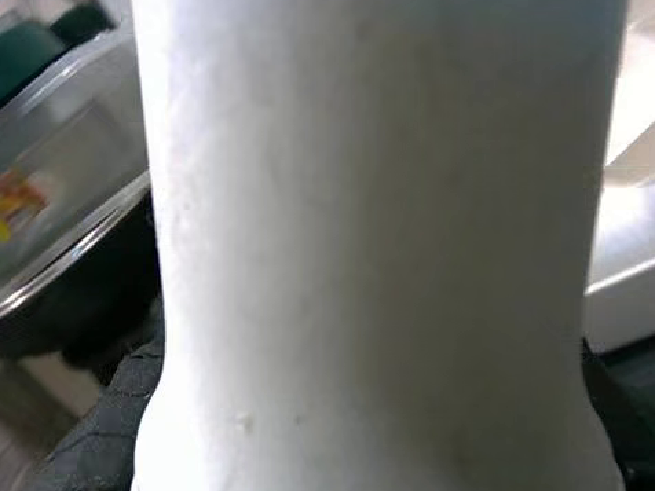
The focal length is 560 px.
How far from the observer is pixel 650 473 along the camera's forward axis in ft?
0.220

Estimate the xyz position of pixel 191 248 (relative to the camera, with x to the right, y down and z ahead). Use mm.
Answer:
(-15, 0, 61)

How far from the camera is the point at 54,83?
53.7 centimetres

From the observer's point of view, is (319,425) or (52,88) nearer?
(319,425)

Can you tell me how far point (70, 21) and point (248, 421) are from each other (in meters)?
0.784

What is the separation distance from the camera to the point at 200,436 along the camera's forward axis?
0.063m

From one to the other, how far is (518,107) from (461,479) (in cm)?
3.9

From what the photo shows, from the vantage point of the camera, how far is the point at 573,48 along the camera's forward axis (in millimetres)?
56

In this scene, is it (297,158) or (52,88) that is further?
(52,88)

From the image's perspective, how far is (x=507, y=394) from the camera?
63 millimetres

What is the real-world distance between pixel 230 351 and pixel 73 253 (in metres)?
0.534

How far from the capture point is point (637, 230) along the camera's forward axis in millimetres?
222

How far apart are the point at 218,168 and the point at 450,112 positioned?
23 millimetres

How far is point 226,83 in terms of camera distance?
0.055m

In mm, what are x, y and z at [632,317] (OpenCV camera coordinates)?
(113, 27, 214)

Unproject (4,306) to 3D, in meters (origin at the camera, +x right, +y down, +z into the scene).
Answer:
(-0.315, 0.059, 0.529)

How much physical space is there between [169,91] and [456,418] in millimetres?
46

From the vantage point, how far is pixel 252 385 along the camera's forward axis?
0.198ft

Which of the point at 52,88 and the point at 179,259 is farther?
the point at 52,88

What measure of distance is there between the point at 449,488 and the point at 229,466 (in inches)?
0.95

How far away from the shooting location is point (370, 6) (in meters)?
0.051
